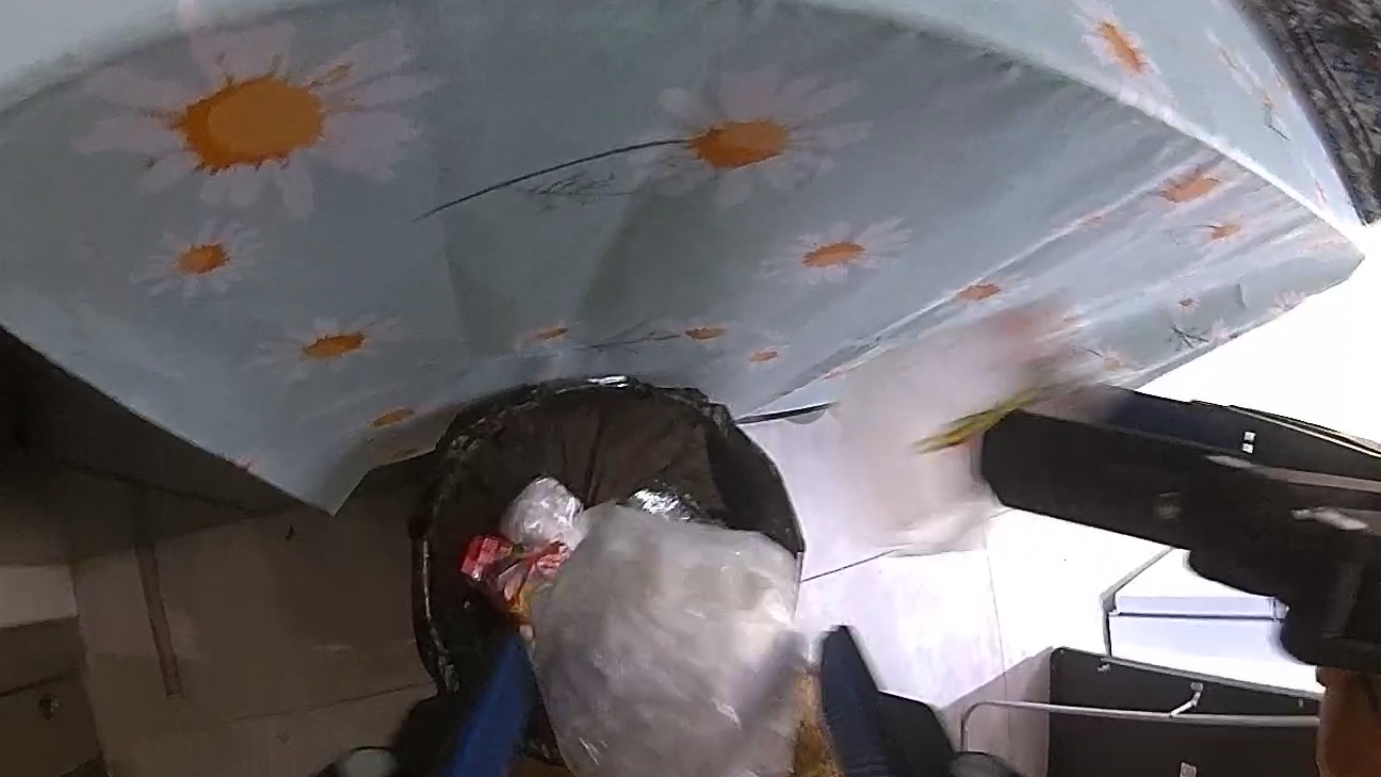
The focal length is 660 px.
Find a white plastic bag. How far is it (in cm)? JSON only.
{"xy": [665, 643], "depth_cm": 9.5}
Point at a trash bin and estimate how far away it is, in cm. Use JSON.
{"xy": [618, 436], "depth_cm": 46.4}
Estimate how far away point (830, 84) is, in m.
0.12
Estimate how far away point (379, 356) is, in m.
0.23
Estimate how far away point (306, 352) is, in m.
0.20
